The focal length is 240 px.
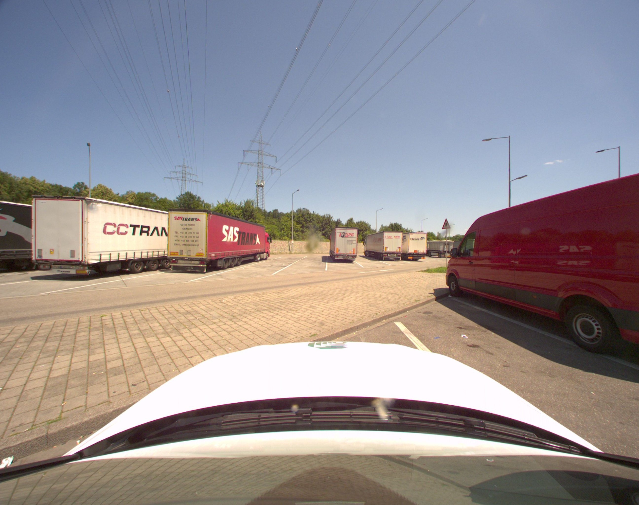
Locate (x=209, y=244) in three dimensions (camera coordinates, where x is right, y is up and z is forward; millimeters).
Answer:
(-7324, 388, 15341)

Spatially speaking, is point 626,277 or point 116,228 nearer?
point 626,277

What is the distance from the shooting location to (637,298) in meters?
3.00

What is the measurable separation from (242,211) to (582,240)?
151ft

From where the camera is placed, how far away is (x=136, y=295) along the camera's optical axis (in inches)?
323

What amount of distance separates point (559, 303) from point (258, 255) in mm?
24639

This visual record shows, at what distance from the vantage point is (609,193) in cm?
340

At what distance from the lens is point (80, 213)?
446 inches

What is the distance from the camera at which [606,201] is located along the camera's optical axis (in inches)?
135

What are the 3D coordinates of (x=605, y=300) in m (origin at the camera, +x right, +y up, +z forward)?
(3.92, -0.68, 3.34)

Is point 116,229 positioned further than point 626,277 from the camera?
Yes

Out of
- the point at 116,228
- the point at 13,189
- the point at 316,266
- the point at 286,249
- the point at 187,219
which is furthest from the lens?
the point at 13,189

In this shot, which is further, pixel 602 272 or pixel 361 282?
pixel 361 282

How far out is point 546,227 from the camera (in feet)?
14.4

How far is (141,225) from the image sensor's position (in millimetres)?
14758

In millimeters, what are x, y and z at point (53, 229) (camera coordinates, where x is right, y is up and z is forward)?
(-12933, 996, 11443)

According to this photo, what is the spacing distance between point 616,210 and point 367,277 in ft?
29.7

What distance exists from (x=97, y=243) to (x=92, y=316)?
9739mm

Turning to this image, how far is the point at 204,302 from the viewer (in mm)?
6258

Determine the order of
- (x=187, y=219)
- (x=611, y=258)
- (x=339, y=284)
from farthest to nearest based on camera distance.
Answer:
1. (x=187, y=219)
2. (x=339, y=284)
3. (x=611, y=258)

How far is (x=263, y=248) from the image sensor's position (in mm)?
27918

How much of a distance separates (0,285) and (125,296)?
24.0ft

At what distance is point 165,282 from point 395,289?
1096 centimetres
